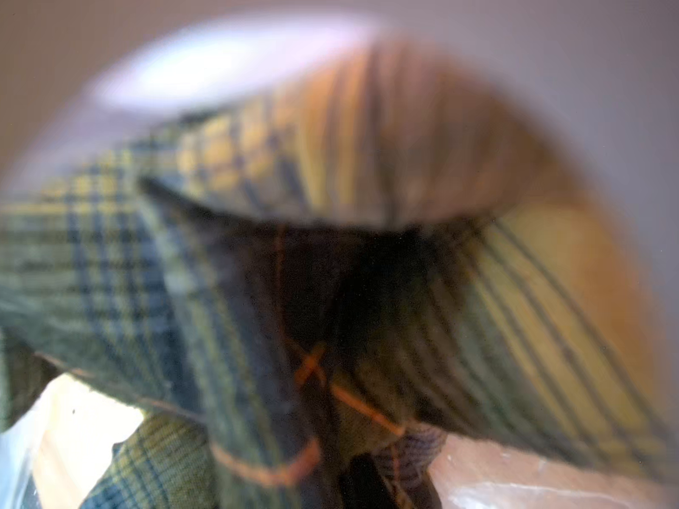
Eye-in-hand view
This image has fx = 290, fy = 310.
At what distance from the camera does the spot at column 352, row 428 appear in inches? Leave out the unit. 2.7
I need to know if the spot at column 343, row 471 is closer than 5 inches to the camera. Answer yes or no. Yes.
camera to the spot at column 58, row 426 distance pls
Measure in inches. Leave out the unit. 8.8
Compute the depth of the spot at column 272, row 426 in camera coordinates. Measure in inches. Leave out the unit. 2.0
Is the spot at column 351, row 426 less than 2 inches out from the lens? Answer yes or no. No.
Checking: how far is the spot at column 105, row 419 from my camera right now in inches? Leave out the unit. 8.4
